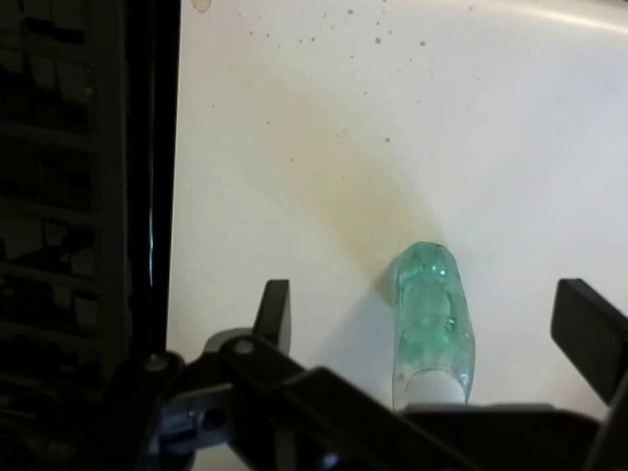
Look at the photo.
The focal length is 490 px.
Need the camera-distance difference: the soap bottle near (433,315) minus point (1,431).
-180 mm.

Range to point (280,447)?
98 mm.

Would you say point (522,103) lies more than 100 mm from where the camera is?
Yes.

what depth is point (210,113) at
317 mm.

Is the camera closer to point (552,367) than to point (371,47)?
No.

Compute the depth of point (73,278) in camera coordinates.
360 mm.

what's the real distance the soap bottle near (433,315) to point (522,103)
136 mm.

